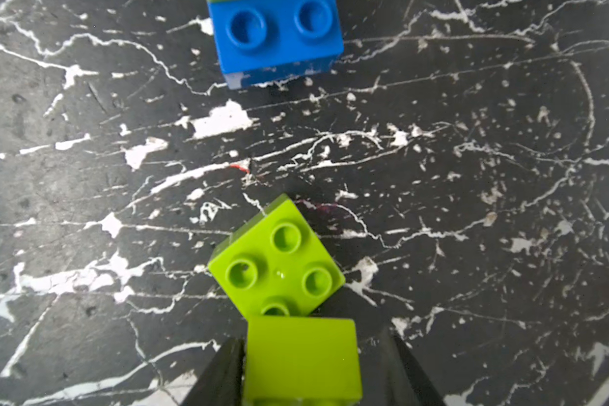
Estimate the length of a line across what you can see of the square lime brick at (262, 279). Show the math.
Actual span: about 3.1 cm
Edge pixels: (233, 302), (317, 237)
Apparent span = sqrt((317 - 233)^2 + (302 - 237)^2) = 106 px
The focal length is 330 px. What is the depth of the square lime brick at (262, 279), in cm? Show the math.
Distance from the camera = focal length * actual span / apparent span = 330 * 3.1 / 106 = 9.7 cm
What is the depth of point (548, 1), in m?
0.14
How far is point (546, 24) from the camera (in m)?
0.14
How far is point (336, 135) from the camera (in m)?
0.12
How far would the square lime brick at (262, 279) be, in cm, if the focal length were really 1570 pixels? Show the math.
Distance from the camera = focal length * actual span / apparent span = 1570 * 3.1 / 106 = 45.9 cm
